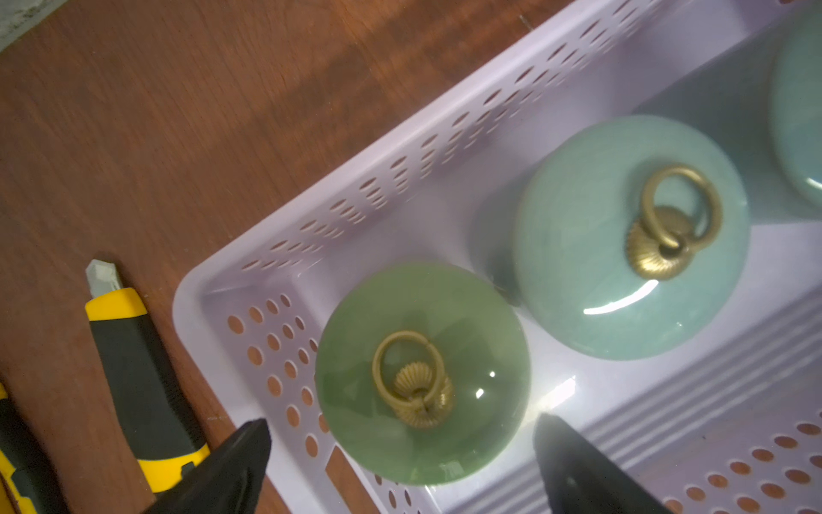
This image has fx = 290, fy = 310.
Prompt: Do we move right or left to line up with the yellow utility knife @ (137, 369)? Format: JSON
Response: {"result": "left"}

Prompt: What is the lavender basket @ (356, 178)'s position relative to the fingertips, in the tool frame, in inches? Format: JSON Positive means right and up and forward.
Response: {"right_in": -0.7, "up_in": 2.6, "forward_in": 1.9}

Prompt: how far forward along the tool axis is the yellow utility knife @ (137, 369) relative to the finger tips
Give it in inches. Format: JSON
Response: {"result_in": 2.9}

